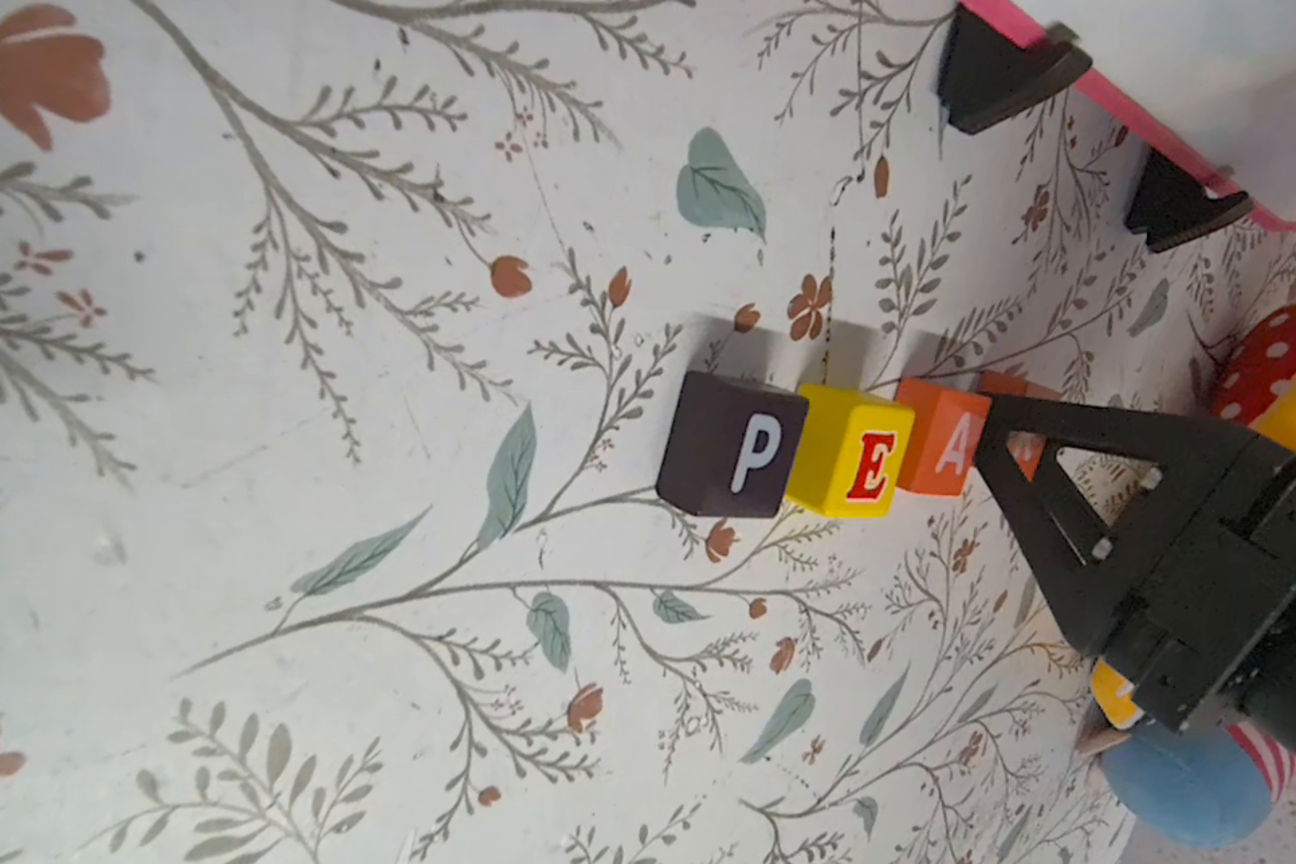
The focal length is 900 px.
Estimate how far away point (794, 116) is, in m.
0.202
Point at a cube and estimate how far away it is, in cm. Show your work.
Pixel: (947, 413)
Edges: (918, 494), (945, 388)
Size in the image = √((945 - 918)² + (494 - 388)²) = 109 px
Physical size ≈ 2.9 cm
Depth = focal length · physical size / size in the image = 900 · 2.9 / 109 = 23.9 cm
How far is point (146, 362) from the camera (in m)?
0.137
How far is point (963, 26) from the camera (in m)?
0.220
